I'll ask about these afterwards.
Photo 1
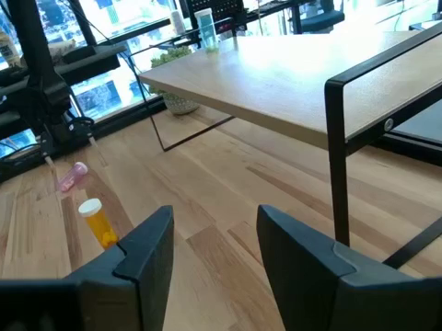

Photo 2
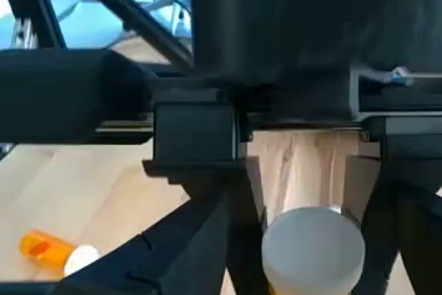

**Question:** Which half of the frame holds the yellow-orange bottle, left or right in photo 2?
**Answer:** Right

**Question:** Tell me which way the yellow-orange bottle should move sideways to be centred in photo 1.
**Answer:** Right

